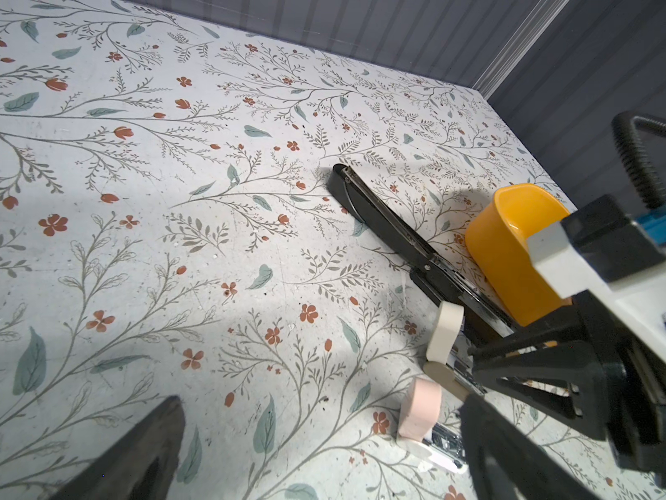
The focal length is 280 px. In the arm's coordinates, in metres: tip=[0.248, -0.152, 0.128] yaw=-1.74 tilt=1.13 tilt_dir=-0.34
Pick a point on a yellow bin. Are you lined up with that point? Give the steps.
Yellow bin: pixel (522, 209)
Going straight down, the gripper lands at: (258, 440)
Offset right in the picture: about 0.343 m
Offset up in the picture: about 0.270 m
Picture right, in the arm's axes = (cos(yaw), sin(yaw)) = (cos(-1.74), sin(-1.74)) = (-0.168, -0.986)
Picture up, in the arm's axes = (-sin(yaw), cos(yaw)) = (0.986, -0.168)
Move = offset right * picture right + offset up * picture up = 0.343 * (-0.168, -0.986) + 0.270 * (0.986, -0.168) = (0.209, -0.384) m
Target = tip + move = (0.248, -0.152) + (0.209, -0.384) = (0.457, -0.536) m
Distance to move = sqrt(0.209^2 + (-0.384)^2) = 0.437 m
Lined up (within 0.02 m)? 0.437 >= 0.02, so no
